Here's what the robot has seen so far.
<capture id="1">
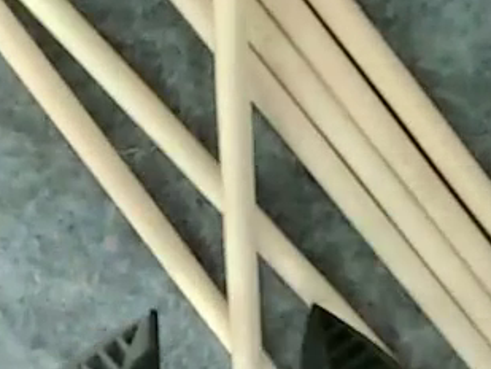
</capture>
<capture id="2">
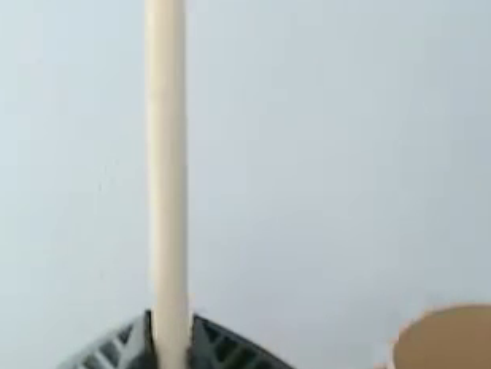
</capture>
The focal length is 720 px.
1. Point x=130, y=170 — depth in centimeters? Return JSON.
{"result_cm": 39.1}
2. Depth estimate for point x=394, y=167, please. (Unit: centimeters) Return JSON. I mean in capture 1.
{"result_cm": 12.9}
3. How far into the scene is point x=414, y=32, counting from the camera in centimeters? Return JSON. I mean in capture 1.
{"result_cm": 12.6}
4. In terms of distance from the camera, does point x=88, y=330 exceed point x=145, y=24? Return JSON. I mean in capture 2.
{"result": true}
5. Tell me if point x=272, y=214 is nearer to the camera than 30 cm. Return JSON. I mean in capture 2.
{"result": false}
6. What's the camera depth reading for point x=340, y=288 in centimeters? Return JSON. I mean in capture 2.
{"result_cm": 46.0}
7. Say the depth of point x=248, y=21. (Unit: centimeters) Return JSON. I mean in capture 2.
{"result_cm": 37.7}
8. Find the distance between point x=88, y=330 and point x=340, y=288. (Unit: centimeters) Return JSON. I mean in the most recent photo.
{"result_cm": 16.1}
